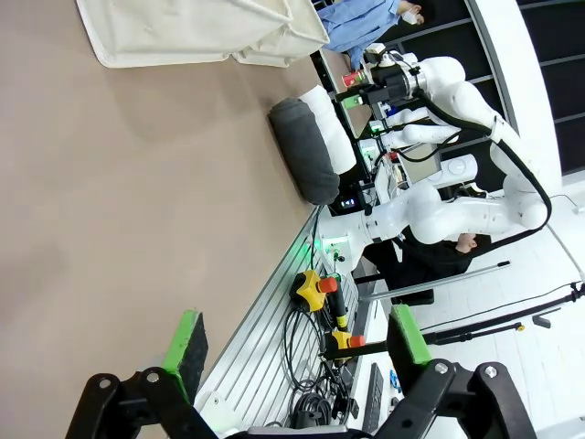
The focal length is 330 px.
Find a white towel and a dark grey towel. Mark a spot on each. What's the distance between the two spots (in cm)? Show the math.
White towel: at (331, 128), depth ≈ 73.9 cm
Dark grey towel: at (302, 149), depth ≈ 58.8 cm
Difference in the image plane ≈ 11.2 cm
Depth difference = 73.9 - 58.8 = 15.1 cm
Total distance = √(difference in the image plane² + depth difference²) = √(11.2² + 15.1²) = 18.8 cm
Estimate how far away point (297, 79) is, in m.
0.828
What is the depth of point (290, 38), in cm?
52.9
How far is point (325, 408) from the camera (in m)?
0.733
